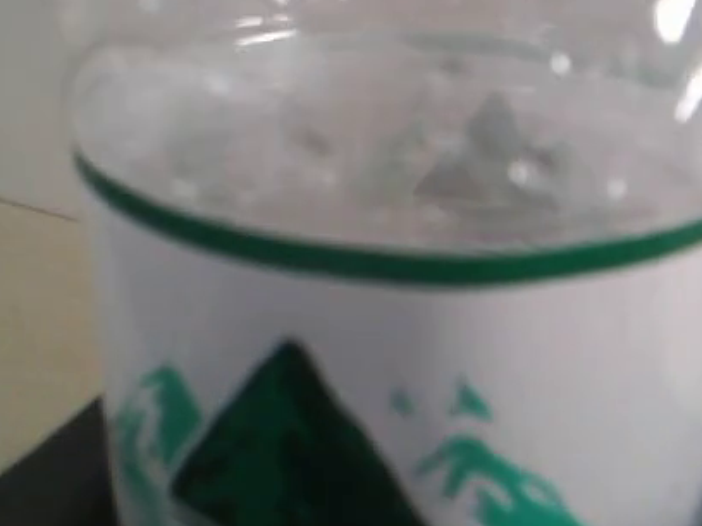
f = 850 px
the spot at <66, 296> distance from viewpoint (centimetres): 55.0
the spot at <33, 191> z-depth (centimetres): 58.3
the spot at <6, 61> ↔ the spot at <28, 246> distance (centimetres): 12.9
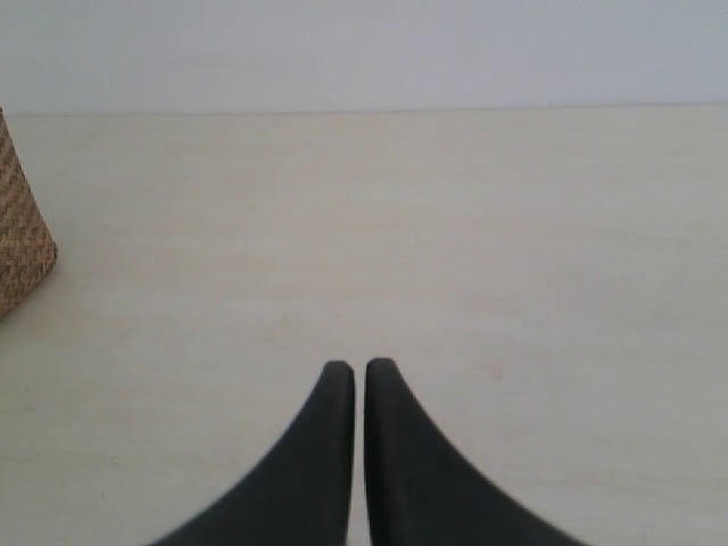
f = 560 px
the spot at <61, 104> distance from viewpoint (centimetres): 75.7
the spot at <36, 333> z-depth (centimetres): 41.1
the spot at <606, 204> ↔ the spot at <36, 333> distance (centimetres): 45.6
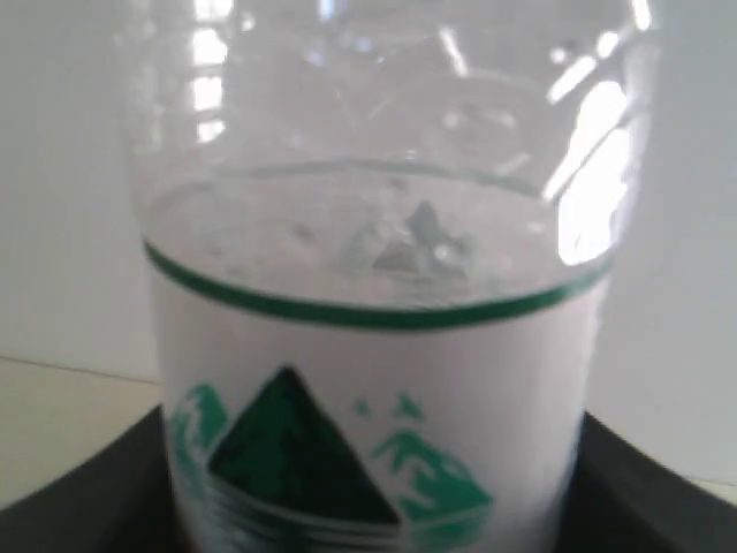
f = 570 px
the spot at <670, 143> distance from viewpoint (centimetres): 37.0
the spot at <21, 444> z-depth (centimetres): 45.6
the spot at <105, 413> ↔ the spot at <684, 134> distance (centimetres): 51.1
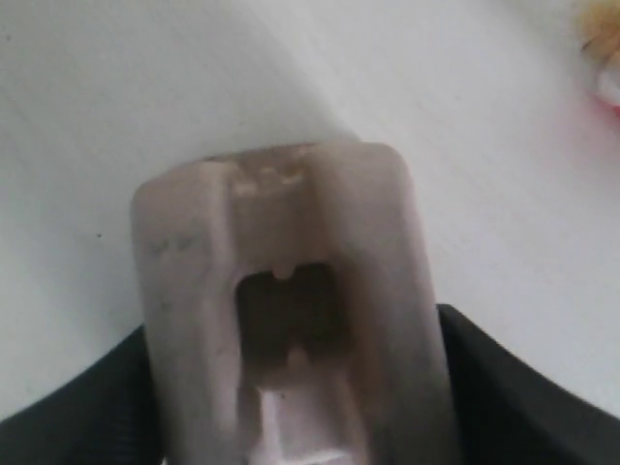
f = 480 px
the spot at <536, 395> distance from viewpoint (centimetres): 7.9
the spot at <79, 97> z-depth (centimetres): 13.3
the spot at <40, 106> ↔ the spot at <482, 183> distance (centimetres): 12.8
